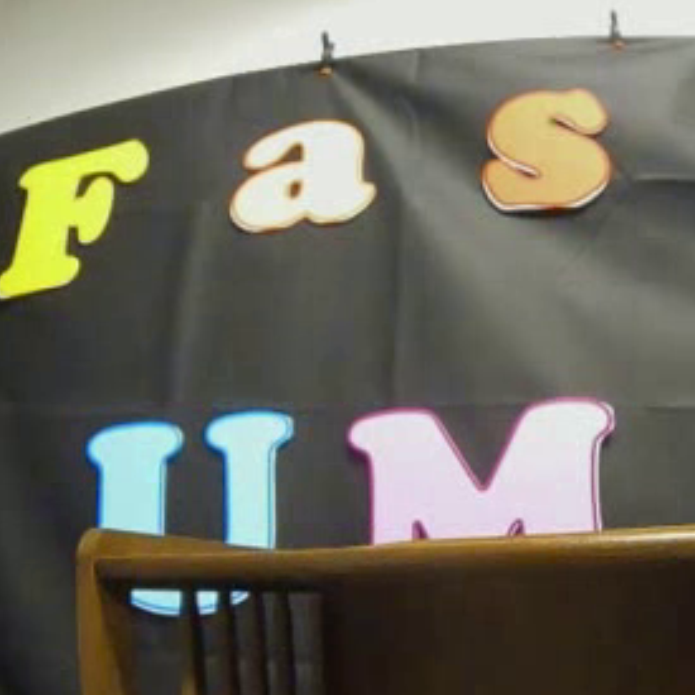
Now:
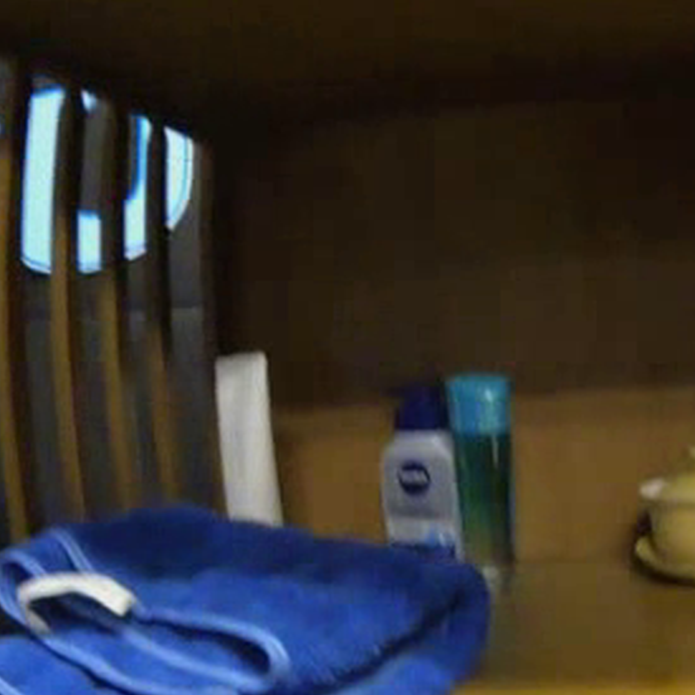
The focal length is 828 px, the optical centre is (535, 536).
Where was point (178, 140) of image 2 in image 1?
[297, 600]
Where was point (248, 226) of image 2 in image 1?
[359, 654]
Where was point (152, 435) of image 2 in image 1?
out of view
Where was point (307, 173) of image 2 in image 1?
[407, 616]
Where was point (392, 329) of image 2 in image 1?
out of view
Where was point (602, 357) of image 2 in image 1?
out of view
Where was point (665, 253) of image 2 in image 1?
out of view
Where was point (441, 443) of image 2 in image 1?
out of view
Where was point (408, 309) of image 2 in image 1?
out of view
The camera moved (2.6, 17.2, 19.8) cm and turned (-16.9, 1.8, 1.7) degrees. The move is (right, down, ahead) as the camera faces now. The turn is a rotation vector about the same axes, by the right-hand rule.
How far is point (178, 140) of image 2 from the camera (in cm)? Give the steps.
Match in image 1: (297, 600)
Lens distortion: too large to triangulate
Depth by eye ≈ 48.1 cm
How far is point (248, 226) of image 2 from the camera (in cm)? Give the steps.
Match in image 1: (359, 654)
Lens distortion: too large to triangulate
Depth by eye ≈ 54.4 cm
